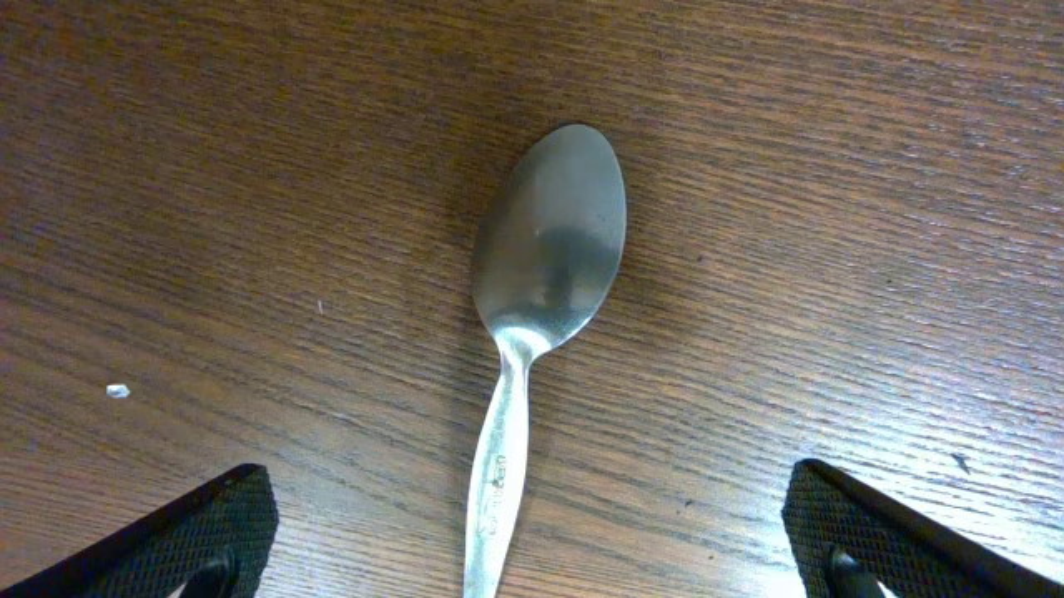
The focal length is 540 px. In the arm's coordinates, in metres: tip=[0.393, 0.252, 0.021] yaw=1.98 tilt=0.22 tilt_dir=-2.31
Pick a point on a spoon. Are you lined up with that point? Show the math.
Spoon: pixel (549, 248)
Going straight down, the gripper lands at: (542, 416)
Error right in the image ≈ 0.001 m
Error up in the image ≈ 0.041 m
Image right, in the arm's axes = (cos(yaw), sin(yaw)) = (cos(1.98), sin(1.98)) = (-0.398, 0.917)
Image up, in the arm's axes = (-sin(yaw), cos(yaw)) = (-0.917, -0.398)
Move = error right * image right + error up * image up = 0.001 * (-0.398, 0.917) + 0.041 * (-0.917, -0.398) = (-0.038, -0.015) m
Target = tip + move = (0.393, 0.252) + (-0.038, -0.015) = (0.355, 0.237) m
Length of the move = sqrt((-0.038)^2 + (-0.015)^2) = 0.041 m
Lined up (within 0.02 m)? 0.041 >= 0.02, so no
